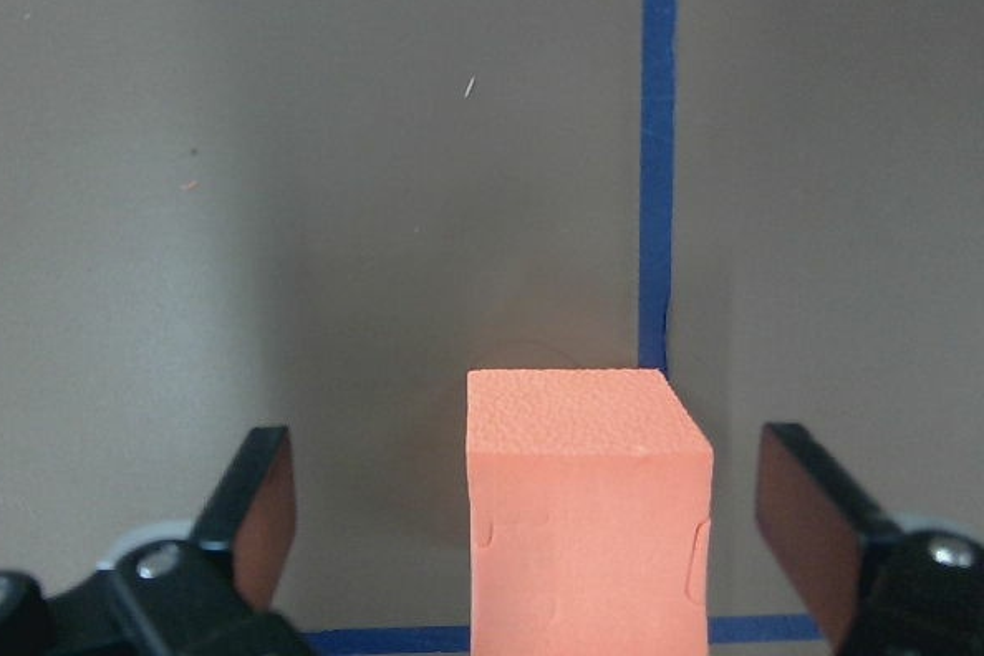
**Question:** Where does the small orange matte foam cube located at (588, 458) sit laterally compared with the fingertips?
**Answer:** Best guess: 1.7 cm to the right.

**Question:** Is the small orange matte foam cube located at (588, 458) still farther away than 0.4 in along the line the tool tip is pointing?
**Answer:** Yes

